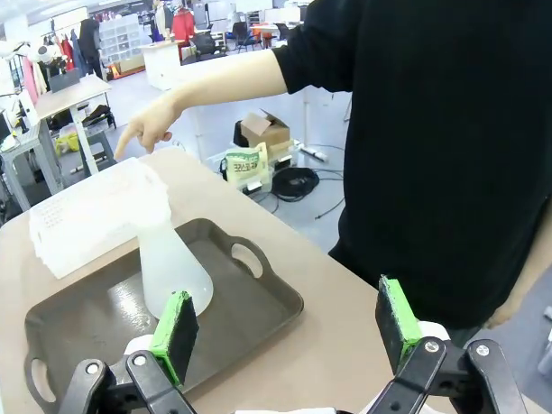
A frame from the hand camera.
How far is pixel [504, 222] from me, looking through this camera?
33.1cm.

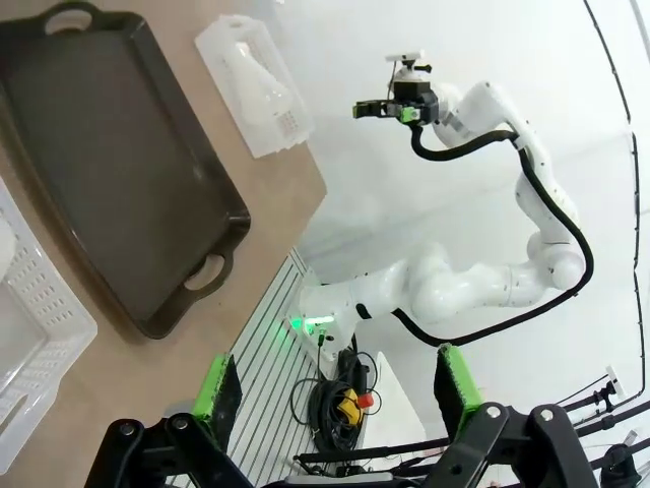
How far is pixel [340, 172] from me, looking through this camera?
167.4cm.

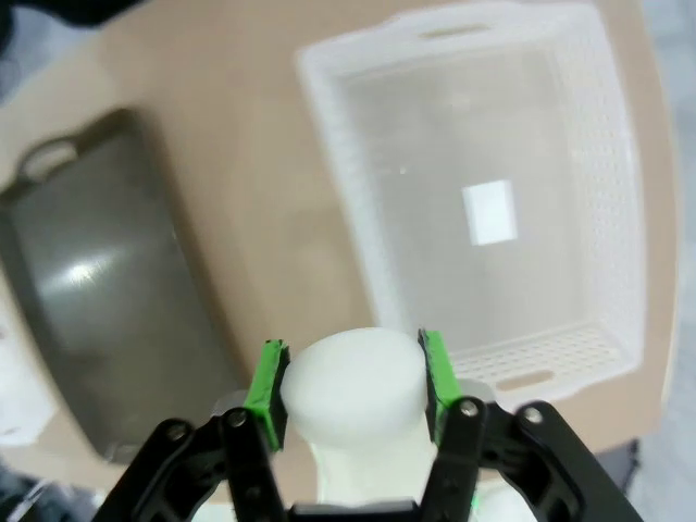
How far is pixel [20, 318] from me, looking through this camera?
39.2cm.

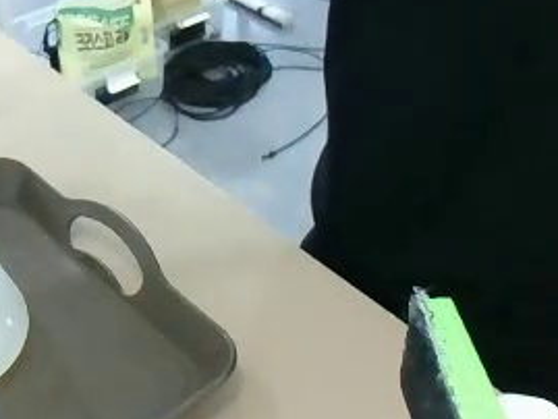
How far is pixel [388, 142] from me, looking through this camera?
48.8cm.

